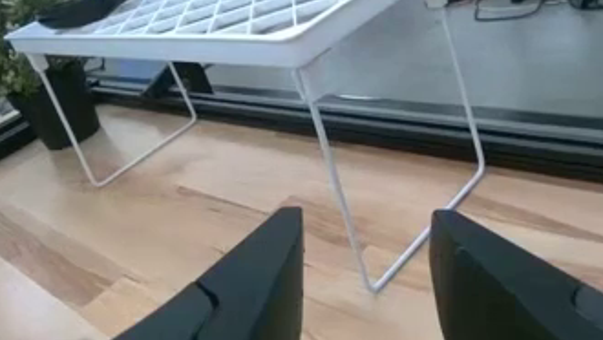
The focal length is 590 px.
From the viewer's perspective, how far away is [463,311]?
0.09m

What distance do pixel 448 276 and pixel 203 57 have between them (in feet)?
0.74

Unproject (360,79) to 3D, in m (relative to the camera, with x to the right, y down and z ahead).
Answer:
(0.233, -0.356, 2.301)

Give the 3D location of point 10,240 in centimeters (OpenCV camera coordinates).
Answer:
(-24.8, 5.9, 51.3)

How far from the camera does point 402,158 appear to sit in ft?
1.43

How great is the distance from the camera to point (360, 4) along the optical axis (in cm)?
27.5

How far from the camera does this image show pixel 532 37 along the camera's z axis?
8.540 feet

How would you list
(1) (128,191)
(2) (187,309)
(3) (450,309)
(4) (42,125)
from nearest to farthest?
(2) (187,309) → (3) (450,309) → (1) (128,191) → (4) (42,125)

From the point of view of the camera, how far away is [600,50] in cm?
231.4

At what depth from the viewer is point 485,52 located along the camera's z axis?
2623 millimetres

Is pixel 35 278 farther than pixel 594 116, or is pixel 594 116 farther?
pixel 594 116

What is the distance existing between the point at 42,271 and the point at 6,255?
62 millimetres

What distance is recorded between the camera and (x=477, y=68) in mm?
2491

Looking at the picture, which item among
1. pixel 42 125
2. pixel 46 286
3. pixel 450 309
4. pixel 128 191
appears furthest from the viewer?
pixel 42 125

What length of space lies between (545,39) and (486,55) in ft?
0.86

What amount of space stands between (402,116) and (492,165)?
88mm

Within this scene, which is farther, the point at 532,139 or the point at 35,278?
the point at 35,278

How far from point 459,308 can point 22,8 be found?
58.3cm

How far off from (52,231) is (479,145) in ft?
1.16

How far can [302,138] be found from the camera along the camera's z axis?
515 millimetres

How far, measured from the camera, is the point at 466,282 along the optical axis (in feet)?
0.29

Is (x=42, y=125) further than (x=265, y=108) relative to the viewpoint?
Yes

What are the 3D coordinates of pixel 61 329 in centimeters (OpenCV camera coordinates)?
(-15.2, 10.1, 38.4)
